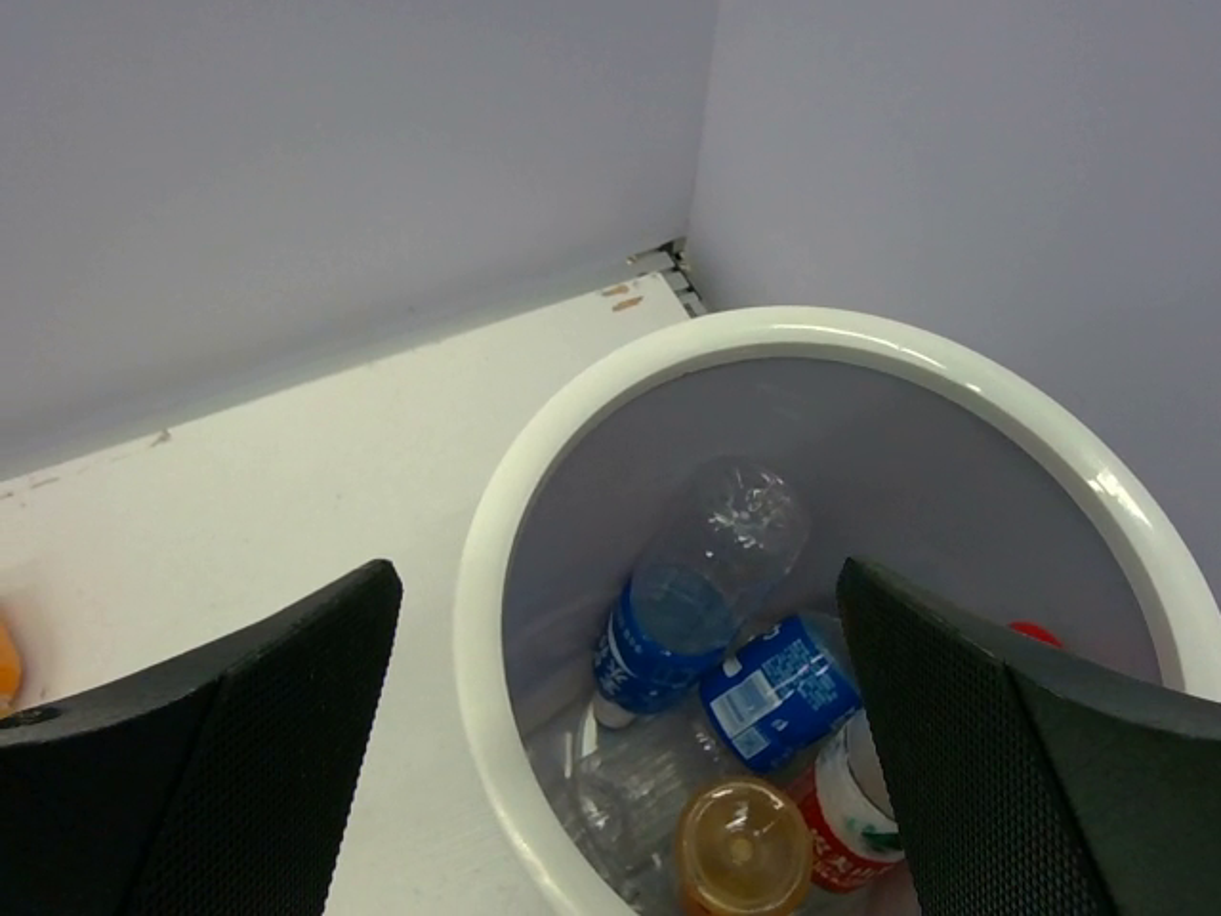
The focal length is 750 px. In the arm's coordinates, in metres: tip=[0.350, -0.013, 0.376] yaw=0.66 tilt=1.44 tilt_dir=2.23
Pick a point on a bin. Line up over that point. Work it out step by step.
Bin: pixel (500, 537)
Going straight down, the gripper lands at: (618, 816)
Gap right in the image ≈ -0.039 m
Gap up in the image ≈ 0.051 m
Image right, in the arm's axes = (cos(yaw), sin(yaw)) = (cos(0.66), sin(0.66)) = (0.790, 0.613)
Image up, in the arm's axes = (-sin(yaw), cos(yaw)) = (-0.613, 0.790)
Move = gap right · image right + gap up · image up = -0.039 · (0.790, 0.613) + 0.051 · (-0.613, 0.790) = (-0.062, 0.016) m
Target = tip + move = (0.350, -0.013) + (-0.062, 0.016) = (0.288, 0.003) m
Length of the move = √((-0.062)² + 0.016²) = 0.064 m
Already lined up (within 0.02 m)? 0.064 ≥ 0.02, so no
